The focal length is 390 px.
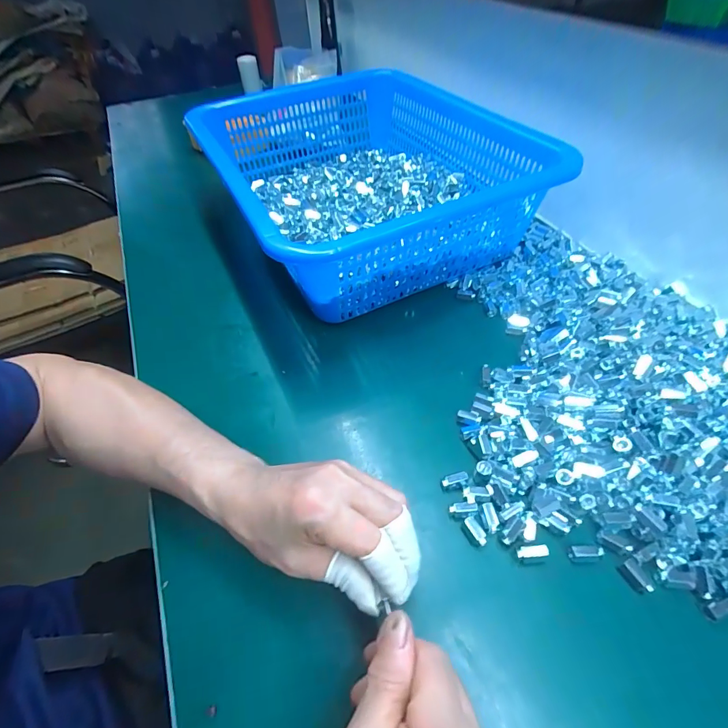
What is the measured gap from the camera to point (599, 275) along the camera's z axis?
1.524ft

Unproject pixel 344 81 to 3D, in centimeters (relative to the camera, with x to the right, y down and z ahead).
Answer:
(-3.2, -46.2, 64.5)

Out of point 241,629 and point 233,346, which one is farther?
point 233,346

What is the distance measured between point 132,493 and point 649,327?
0.727m

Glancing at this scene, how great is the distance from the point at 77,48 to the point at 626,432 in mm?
2919

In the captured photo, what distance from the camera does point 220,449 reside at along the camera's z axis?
0.301 m

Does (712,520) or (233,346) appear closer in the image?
(712,520)

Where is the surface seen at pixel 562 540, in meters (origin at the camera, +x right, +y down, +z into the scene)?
(0.148, 0.131, 0.293)

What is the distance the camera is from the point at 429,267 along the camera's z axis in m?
0.446

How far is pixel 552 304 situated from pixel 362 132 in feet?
1.609

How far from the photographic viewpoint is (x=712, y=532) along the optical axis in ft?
0.915

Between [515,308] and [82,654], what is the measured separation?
20.28 inches

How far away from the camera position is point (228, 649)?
10.52 inches

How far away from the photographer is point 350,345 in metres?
0.468

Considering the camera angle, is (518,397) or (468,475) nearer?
(468,475)

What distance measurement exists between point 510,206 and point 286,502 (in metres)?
0.368

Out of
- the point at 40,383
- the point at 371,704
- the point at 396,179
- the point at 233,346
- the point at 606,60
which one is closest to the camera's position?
the point at 371,704

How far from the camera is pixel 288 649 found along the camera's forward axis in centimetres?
26.1

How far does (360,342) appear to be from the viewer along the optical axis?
0.469 meters

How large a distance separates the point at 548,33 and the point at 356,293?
1.205 m

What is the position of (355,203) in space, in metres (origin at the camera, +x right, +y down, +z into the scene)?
(-0.012, -0.214, 0.527)

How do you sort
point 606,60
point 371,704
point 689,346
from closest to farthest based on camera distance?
point 371,704 < point 689,346 < point 606,60

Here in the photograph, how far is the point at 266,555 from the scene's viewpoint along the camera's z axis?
248mm
